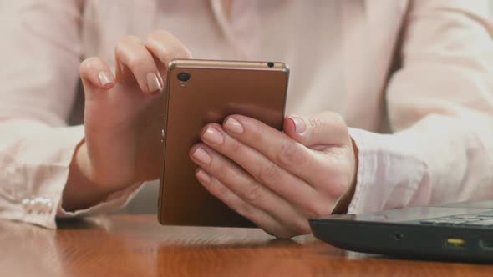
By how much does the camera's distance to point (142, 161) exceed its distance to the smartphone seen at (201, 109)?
Something like 10.5 centimetres.
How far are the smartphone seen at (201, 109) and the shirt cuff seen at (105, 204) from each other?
~18.6 centimetres
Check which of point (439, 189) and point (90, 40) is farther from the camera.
point (90, 40)
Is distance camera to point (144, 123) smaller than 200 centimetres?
Yes.
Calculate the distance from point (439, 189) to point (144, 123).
Somewhere around 22.7 centimetres.
